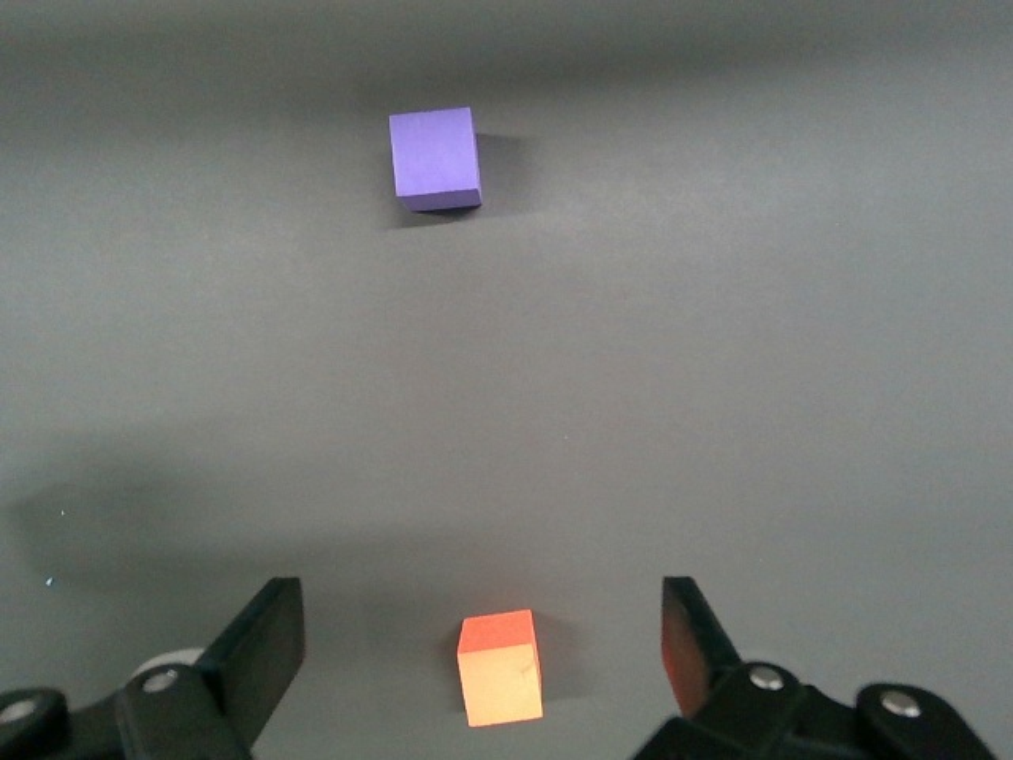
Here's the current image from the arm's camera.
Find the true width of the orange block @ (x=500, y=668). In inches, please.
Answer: 2.5in
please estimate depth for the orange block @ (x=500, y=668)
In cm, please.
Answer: 48.7cm
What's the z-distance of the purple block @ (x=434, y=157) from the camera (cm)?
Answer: 44.6cm
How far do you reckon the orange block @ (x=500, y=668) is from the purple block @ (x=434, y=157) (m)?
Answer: 0.398m
